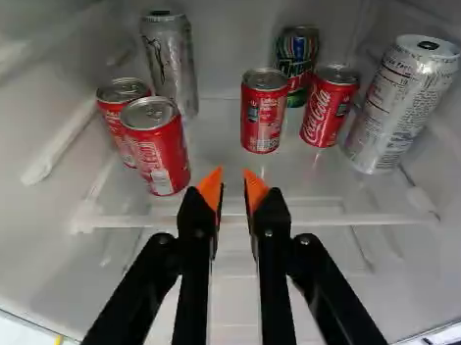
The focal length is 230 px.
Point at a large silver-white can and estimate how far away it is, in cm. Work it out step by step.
Pixel: (401, 104)
Edges: (371, 83), (426, 120)
Apparent size = sqrt((426 - 371)**2 + (120 - 83)**2) = 66 px
Actual size ~ 6.5 cm
Distance from the camera = focal length * actual size / apparent size = 230 * 6.5 / 66 = 22.7 cm
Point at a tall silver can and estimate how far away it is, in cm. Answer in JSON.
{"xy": [169, 66], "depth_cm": 31.4}
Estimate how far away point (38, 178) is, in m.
0.20
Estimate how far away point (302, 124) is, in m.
0.34
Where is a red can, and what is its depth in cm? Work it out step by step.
Pixel: (265, 115)
Edges: (264, 68), (264, 154)
Apparent size = 154 - 68 = 86 px
Actual size ~ 11.2 cm
Distance from the camera = focal length * actual size / apparent size = 230 * 11.2 / 86 = 30.0 cm
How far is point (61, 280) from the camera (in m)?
0.23
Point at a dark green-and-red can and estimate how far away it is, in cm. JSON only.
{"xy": [297, 58], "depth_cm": 34.3}
